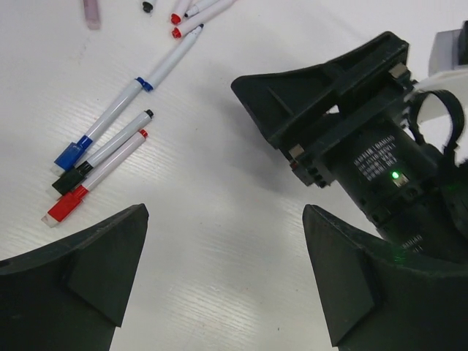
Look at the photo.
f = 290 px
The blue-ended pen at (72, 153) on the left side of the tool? Yes
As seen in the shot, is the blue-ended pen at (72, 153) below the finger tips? No.
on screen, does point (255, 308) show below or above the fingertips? Point (255, 308) appears below the fingertips in the picture.
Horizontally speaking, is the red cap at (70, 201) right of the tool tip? No
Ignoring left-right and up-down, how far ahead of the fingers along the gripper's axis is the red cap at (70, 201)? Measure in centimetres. 5 centimeters or so.
